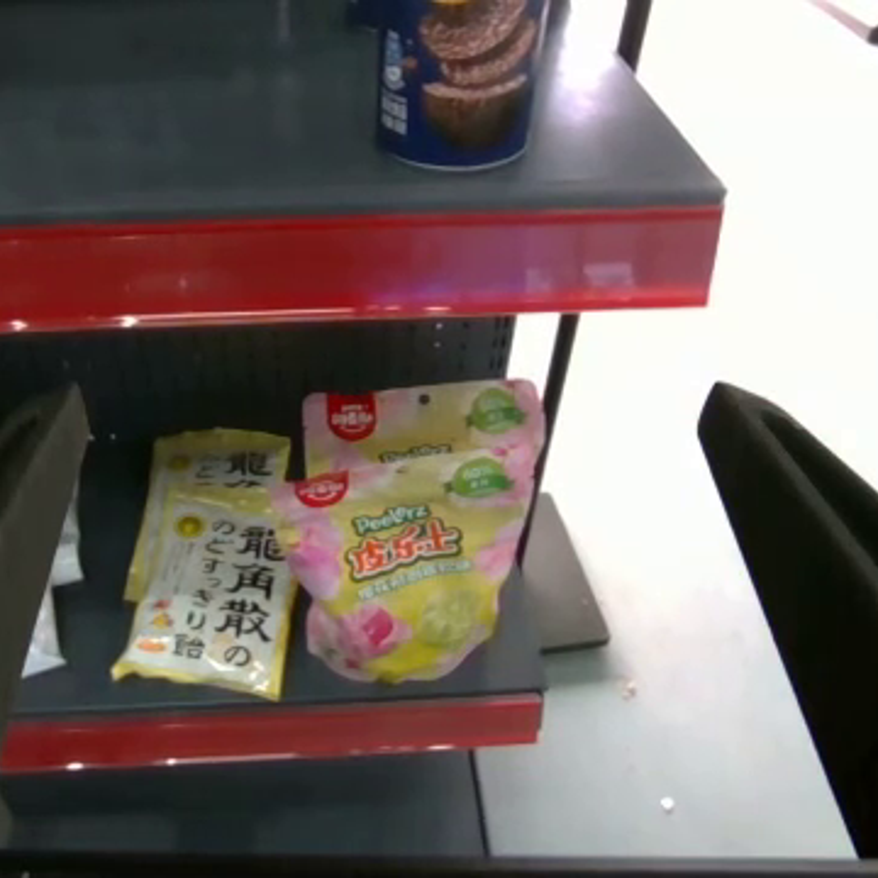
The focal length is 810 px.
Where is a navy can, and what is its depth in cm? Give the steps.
Pixel: (457, 45)
Endpoints: (379, 85), (535, 85)
Size in the image = 535 - 379 = 156 px
Actual size ≈ 6.1 cm
Distance = focal length · actual size / size in the image = 810 · 6.1 / 156 = 31.7 cm
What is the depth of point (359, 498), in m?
0.537
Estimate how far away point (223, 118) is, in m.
0.376
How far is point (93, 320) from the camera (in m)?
0.318
